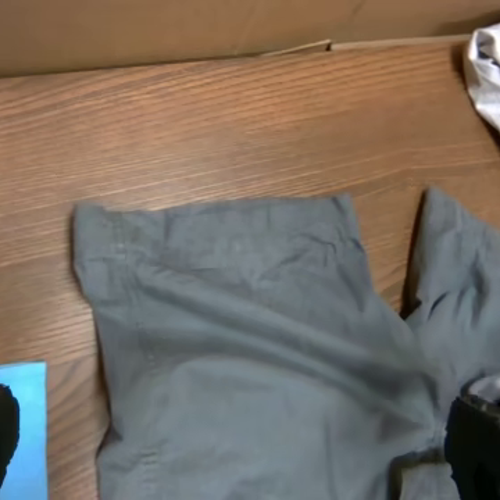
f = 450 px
[request] With respect to the gripper, is the grey cloth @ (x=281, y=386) located on the left or on the right?
[reply] right
[request] Along the gripper's forward direction, how far do the fingertips have left to the grey cloth, in millimetres?
[reply] 248
